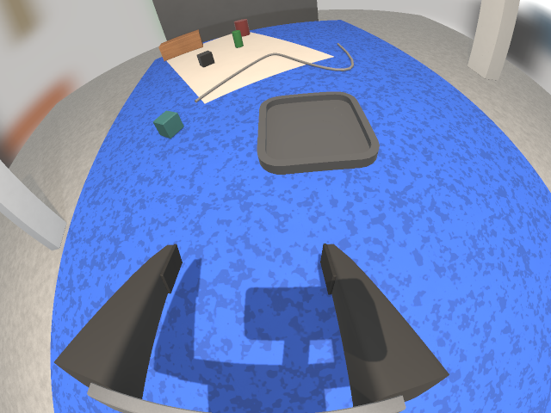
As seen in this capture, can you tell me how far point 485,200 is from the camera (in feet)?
0.531

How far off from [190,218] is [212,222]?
0.022 m

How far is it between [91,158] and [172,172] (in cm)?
186.5

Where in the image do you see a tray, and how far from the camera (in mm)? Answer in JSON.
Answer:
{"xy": [314, 133], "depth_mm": 232}

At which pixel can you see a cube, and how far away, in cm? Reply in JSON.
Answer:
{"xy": [169, 124], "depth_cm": 25.9}

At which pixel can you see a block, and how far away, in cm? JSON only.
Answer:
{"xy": [181, 45], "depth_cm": 49.8}

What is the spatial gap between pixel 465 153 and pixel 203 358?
311 millimetres

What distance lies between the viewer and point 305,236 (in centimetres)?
17.2

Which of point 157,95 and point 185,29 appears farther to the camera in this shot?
point 185,29

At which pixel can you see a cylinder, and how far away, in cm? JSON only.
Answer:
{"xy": [238, 39], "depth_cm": 43.9}

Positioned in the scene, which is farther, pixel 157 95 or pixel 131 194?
pixel 157 95

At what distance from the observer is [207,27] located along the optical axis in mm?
712

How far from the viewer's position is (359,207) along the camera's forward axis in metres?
0.179

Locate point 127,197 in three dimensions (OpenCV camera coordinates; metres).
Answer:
(-0.163, -0.010, 0.224)

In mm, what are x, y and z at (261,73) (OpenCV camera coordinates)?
(-23, -219, 344)

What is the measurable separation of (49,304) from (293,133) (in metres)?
1.516

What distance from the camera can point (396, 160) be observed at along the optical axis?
202mm

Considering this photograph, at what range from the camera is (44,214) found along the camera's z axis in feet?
2.984

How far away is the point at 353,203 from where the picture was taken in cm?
18.2

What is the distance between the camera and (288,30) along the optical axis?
0.510 meters

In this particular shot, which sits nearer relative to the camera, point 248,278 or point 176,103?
point 248,278
